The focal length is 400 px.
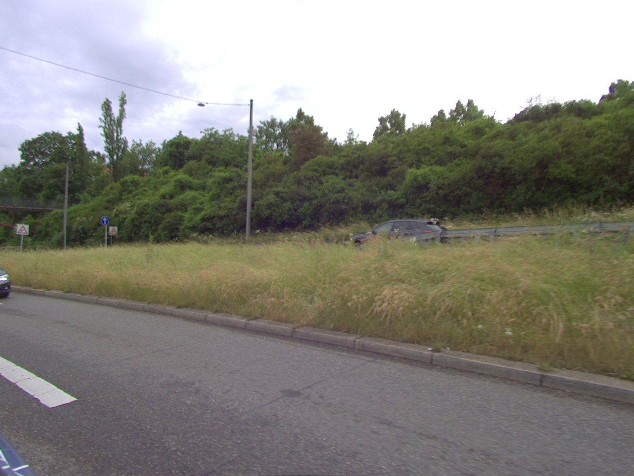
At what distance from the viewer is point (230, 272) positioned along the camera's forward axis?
30.1 ft

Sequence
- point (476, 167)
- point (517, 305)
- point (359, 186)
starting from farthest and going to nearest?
point (359, 186) > point (476, 167) > point (517, 305)

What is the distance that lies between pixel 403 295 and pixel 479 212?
61.8 feet

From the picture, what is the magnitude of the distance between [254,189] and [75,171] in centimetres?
5608

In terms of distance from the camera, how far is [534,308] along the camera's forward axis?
5261mm

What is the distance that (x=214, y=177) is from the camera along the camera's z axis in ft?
149

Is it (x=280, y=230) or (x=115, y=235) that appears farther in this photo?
(x=115, y=235)

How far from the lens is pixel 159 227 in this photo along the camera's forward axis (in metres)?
40.8

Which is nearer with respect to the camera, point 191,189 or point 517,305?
point 517,305

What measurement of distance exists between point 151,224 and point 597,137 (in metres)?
37.8

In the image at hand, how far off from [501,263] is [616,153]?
55.7ft

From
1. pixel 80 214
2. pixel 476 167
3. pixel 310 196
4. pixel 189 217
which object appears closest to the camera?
pixel 476 167

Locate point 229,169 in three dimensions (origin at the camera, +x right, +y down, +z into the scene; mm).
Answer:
(-10469, -7903, 46546)

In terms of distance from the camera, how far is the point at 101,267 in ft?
40.3

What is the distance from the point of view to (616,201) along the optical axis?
1874cm

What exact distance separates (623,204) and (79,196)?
7392 centimetres

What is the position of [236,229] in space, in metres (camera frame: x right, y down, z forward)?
(-7.01, -0.73, 34.04)

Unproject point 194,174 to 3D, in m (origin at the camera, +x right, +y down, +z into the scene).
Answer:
(-15.65, -7.84, 49.93)

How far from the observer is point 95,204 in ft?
183

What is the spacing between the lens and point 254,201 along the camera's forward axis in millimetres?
33159

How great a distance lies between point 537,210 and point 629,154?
442cm

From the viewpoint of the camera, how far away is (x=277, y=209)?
2960 cm

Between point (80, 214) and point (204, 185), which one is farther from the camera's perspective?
point (80, 214)
